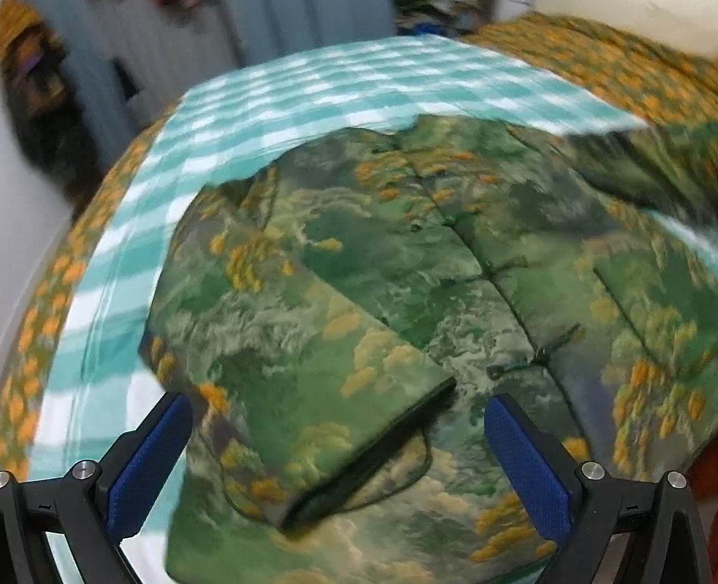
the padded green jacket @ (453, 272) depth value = 30.9 centimetres
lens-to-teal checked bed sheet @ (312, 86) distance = 92.9 centimetres
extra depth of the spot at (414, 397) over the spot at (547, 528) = 14.4 centimetres
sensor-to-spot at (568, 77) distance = 81.6 centimetres
